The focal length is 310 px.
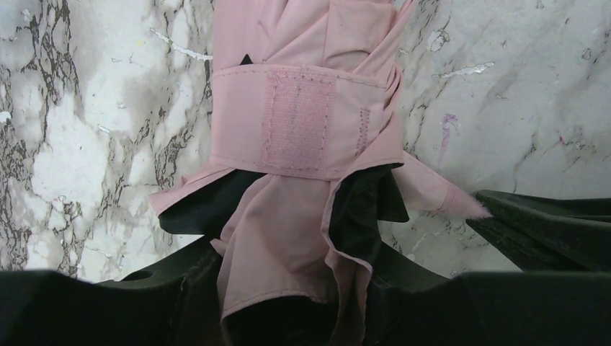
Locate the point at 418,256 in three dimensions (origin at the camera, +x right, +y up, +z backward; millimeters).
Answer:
(55, -40, -155)

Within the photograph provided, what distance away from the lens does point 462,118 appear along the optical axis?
13.2 centimetres

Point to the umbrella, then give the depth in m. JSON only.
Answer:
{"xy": [288, 209], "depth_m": 0.086}

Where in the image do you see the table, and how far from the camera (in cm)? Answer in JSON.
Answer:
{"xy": [79, 144], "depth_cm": 16.2}

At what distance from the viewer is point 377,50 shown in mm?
85

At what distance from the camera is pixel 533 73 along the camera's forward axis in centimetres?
12.4

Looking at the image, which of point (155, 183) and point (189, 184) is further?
point (155, 183)

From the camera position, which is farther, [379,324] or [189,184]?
[189,184]

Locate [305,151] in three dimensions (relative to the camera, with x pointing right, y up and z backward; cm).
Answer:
(-0.1, 0.7, -8.7)

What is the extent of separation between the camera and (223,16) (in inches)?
3.72

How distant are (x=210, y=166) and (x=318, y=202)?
3.7 cm

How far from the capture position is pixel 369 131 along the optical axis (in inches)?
3.52

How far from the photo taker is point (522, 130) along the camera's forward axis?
131 millimetres

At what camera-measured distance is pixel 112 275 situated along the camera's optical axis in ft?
0.609

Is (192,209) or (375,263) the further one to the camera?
(192,209)

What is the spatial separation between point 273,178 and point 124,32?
113mm

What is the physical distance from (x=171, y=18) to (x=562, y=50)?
16.1 cm

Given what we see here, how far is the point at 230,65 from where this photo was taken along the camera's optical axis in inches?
3.63

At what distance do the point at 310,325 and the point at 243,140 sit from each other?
5.8cm
